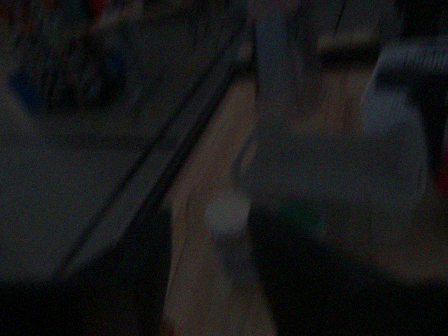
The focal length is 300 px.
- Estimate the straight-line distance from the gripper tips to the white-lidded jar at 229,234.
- Roughly 17.6 centimetres.
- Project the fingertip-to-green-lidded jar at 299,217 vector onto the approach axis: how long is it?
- Roughly 15.5 centimetres.
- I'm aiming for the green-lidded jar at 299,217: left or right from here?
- Right.
